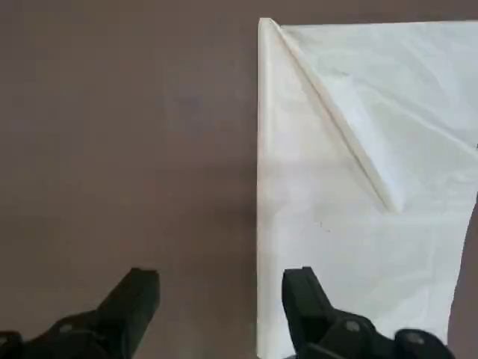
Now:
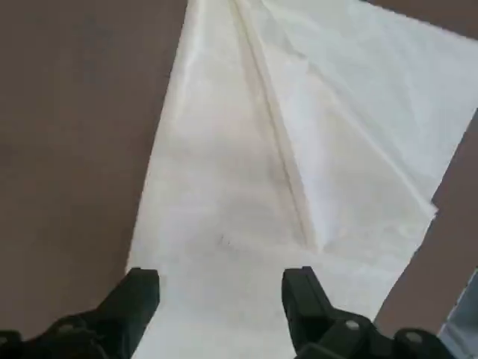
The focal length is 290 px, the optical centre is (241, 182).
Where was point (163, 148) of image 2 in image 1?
[264, 168]
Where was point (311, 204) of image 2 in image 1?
[383, 178]
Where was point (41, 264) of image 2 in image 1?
[193, 279]
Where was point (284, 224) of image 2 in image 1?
[366, 199]
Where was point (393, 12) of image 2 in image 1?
[405, 23]
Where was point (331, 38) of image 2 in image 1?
[365, 55]
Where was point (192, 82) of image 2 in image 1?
[273, 116]
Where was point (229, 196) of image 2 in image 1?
[319, 189]
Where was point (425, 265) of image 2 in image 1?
out of view
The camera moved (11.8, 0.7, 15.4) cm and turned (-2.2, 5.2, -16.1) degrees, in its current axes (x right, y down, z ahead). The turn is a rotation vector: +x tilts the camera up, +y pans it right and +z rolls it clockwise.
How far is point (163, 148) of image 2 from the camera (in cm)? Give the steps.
In image 1: (264, 168)
Lens distortion: small
With the camera's turn undone = (264, 168) rotated by (2.2, -5.2, 16.1) degrees = (243, 160)
Parallax in x = 243 − 163 = 80 px
Pixels from centre = 243 − 241 = 2 px
Depth = (focal length × move right − pixels from centre × move ahead) / parallax = (290 × 11.8 − 2 × 15.4) / 80 = (3422 − 30.8) / 80 = 3391.2 / 80 = 42.4 cm
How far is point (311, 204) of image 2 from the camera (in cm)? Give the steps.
In image 1: (383, 178)
Lens distortion: small
With the camera's turn undone = (383, 178) rotated by (2.2, -5.2, 16.1) degrees = (349, 202)
Parallax in x = 349 − 311 = 38 px
Pixels from centre = 349 − 241 = 108 px
Depth = (focal length × move right − pixels from centre × move ahead) / parallax = (290 × 11.8 − 108 × 15.4) / 38 = (3422 − 1663.2) / 38 = 1758.8 / 38 = 46.3 cm
